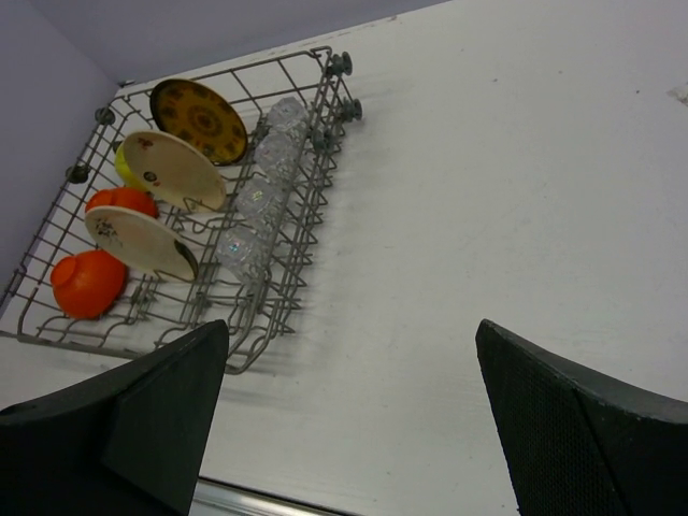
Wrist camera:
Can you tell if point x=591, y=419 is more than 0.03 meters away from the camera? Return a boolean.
True

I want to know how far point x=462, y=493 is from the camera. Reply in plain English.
Point x=462, y=493 has a depth from the camera of 0.353 meters.

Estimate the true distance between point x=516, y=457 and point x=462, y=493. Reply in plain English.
distance from point x=516, y=457 to point x=462, y=493 is roughly 0.282 meters

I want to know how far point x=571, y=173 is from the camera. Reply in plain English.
Point x=571, y=173 sits 0.439 meters from the camera.

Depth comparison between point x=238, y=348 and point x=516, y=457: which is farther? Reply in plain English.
Of point x=238, y=348 and point x=516, y=457, the more remote from the camera is point x=238, y=348.

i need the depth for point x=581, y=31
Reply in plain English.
In this image, the depth of point x=581, y=31 is roughly 0.514 meters.

